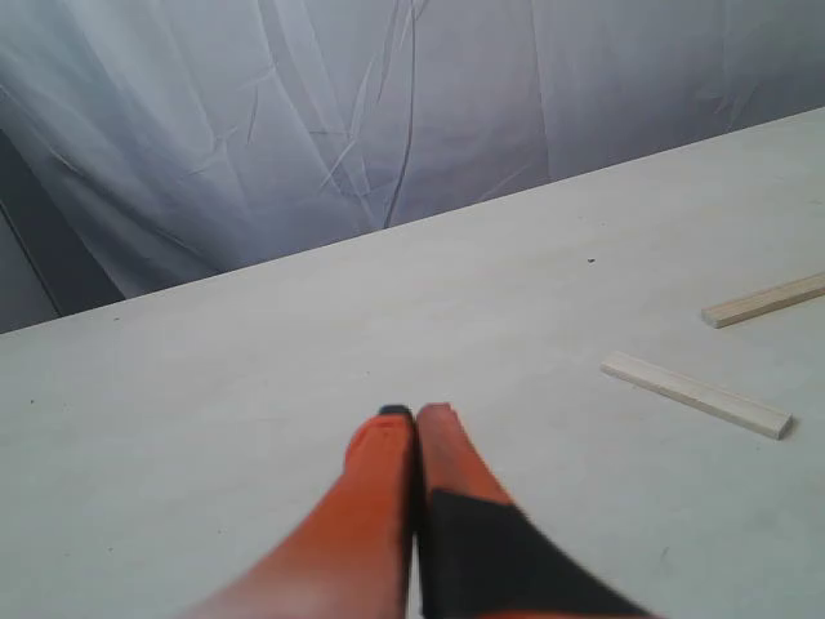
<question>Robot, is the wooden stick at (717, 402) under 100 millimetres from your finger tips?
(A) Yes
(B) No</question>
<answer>B</answer>
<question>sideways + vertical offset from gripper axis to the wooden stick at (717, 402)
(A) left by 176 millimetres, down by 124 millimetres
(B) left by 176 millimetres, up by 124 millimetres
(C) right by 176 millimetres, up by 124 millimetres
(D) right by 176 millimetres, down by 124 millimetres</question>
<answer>D</answer>
